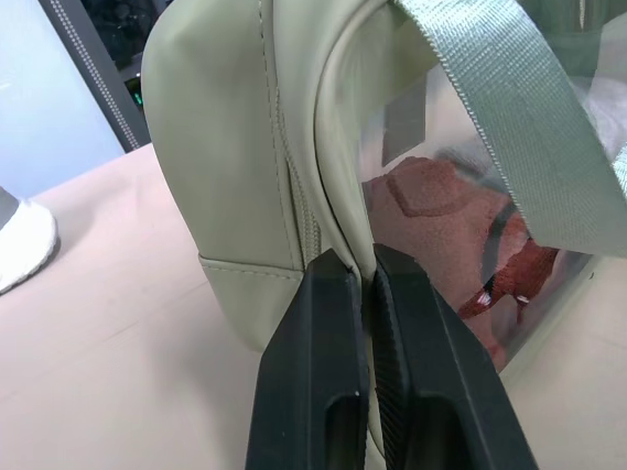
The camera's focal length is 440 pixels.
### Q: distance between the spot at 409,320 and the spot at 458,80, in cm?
4.8 cm

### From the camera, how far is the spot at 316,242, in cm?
About 10.8 cm from the camera.

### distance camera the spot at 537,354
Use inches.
The camera is 6.4 in from the spot at 537,354.

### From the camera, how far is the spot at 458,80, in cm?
About 8.3 cm.

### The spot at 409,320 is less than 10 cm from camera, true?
yes

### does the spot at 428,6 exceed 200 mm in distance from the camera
no

